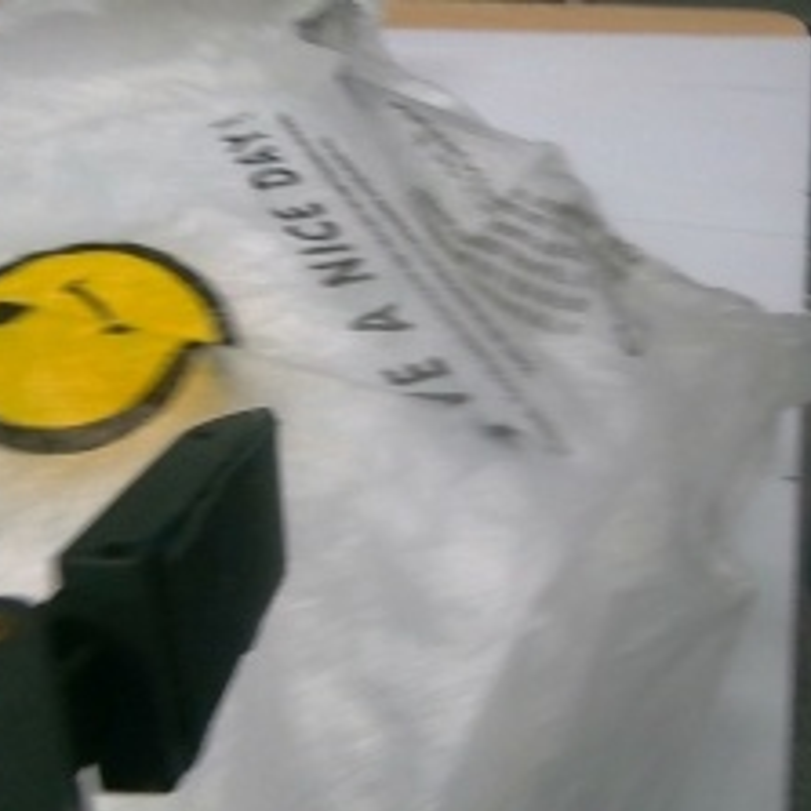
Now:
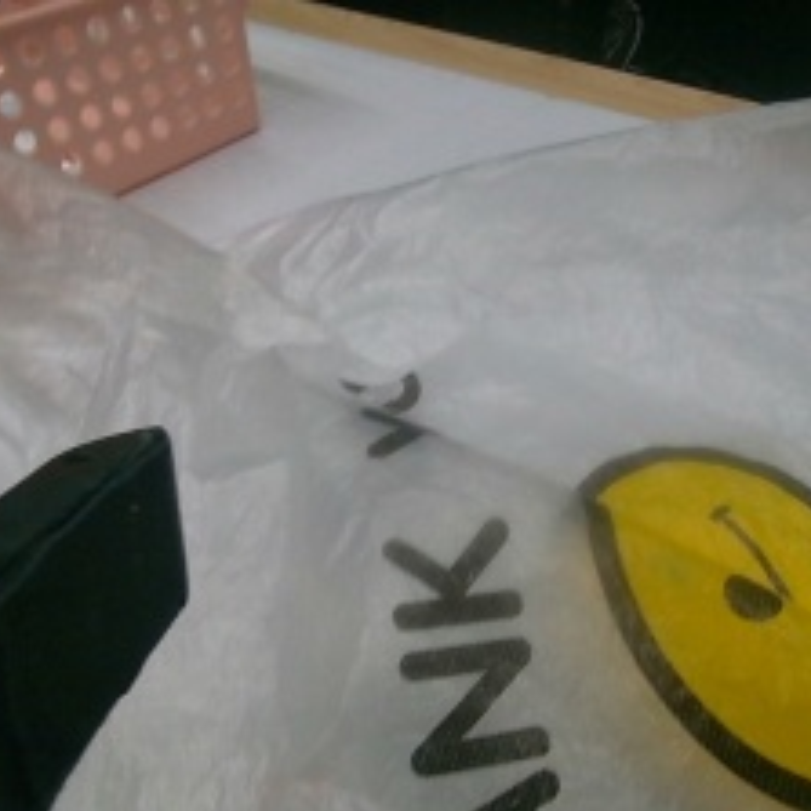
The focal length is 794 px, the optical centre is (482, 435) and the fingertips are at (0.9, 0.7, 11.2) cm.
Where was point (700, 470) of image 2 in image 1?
[67, 260]
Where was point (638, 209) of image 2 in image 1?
[45, 70]
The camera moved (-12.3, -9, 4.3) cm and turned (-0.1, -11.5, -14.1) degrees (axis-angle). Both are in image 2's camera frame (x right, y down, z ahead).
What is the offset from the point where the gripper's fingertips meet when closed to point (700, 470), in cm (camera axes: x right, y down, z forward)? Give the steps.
In image 1: (67, 260)
Lens distortion: small
Without the rotation = (67, 260) rotated by (0.1, 11.5, 14.1) degrees = (301, 201)
Disparity in x = 301 - 700 = -399 px
Pixels from centre = 301 - 482 = -181 px
Depth = (focal length × move right - pixels from centre × move ahead) / disparity = (794 × (-12.3) - (-181) × 4.3) / (-399) = (-9766.2 - (-778.3)) / (-399) = -8987.9 / (-399) = 22.5 cm
Right of the camera = (x - centre x) × depth / focal length = (700 - 482) × 22.5 / 794 = 6.2 cm
Down from the camera = (y - centre y) × depth / focal length = (470 - 435) × 22.5 / 794 = 1.0 cm
From the fingertips = (right, down, depth) - fingertips = (6.2, 1.0, 22.5) - (0.9, 0.7, 11.2) = (5.3, 0.3, 11.3) cm
If I closed now, would that point be between the fingertips? no
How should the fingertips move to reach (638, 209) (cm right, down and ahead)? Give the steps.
In image 1: (45, 70)
Lens distortion: small
Without the rotation = (45, 70) rotated by (0.1, 11.5, 14.1) degrees = (324, 25)
Disparity in x = 324 - 638 = -314 px
Pixels from centre = 324 - 482 = -158 px
Depth = (focal length × move right - pixels from centre × move ahead) / disparity = (794 × (-12.3) - (-158) × 4.3) / (-314) = (-9766.2 - (-679.4)) / (-314) = -9086.8 / (-314) = 28.9 cm
Right of the camera = (x - centre x) × depth / focal length = (638 - 482) × 28.9 / 794 = 5.7 cm
Down from the camera = (y - centre y) × depth / focal length = (209 - 435) × 28.9 / 794 = -8.2 cm
From the fingertips = (right, down, depth) - fingertips = (5.7, -8.2, 28.9) - (0.9, 0.7, 11.2) = (4.8, -8.9, 17.7) cm
If I closed now, would that point be between the fingertips? no
